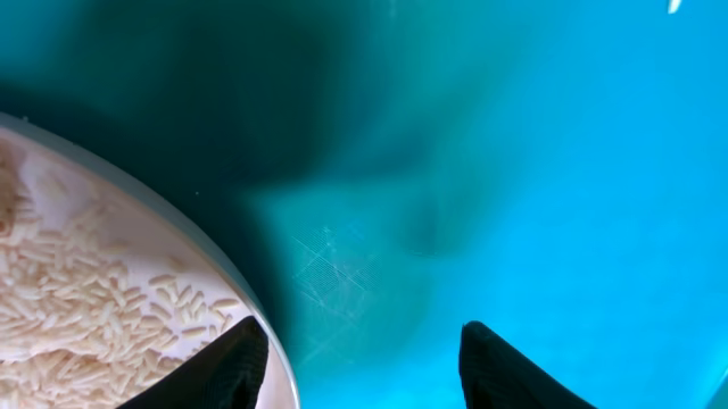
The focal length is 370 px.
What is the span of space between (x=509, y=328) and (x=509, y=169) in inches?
2.50

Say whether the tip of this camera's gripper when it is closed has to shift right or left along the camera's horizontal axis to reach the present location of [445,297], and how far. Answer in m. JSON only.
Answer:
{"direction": "right", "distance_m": 0.027}

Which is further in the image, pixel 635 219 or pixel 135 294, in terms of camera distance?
pixel 635 219

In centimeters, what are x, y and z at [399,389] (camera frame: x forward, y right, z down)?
(13.9, 1.3, 7.0)

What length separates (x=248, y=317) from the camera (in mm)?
89

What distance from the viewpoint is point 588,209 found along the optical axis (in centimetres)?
11.4

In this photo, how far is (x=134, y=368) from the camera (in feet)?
0.345

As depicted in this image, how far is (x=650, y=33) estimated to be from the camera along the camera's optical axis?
91mm

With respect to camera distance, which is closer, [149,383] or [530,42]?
[530,42]

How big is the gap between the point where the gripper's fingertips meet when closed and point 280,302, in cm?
3.0

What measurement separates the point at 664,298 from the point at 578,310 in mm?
36

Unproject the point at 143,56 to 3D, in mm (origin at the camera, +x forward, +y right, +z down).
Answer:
(77, -46, -31)

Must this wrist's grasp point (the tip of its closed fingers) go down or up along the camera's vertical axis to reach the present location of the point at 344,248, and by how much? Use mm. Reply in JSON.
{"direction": "up", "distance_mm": 21}

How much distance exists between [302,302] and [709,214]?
0.452 feet

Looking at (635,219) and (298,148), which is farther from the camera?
(635,219)

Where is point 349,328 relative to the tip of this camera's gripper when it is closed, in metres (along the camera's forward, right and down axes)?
(0.026, -0.004, 0.007)

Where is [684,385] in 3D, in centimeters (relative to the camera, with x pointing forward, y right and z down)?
(17.0, 14.8, 8.4)

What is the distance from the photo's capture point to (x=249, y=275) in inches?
4.17

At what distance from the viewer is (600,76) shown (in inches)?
3.73

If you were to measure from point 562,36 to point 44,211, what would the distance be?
126 millimetres

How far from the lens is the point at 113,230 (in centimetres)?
8.8

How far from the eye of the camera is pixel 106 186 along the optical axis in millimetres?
83

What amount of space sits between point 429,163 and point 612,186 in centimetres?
6.0

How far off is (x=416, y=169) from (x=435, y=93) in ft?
0.066

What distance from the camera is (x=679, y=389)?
171mm
